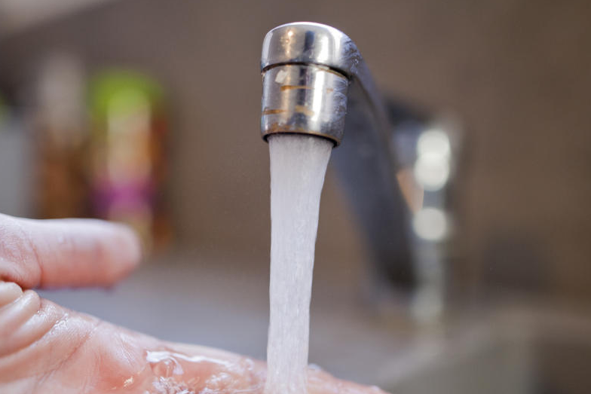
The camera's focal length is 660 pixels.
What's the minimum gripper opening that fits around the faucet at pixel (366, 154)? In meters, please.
0.042

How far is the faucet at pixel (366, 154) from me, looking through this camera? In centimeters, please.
25.2

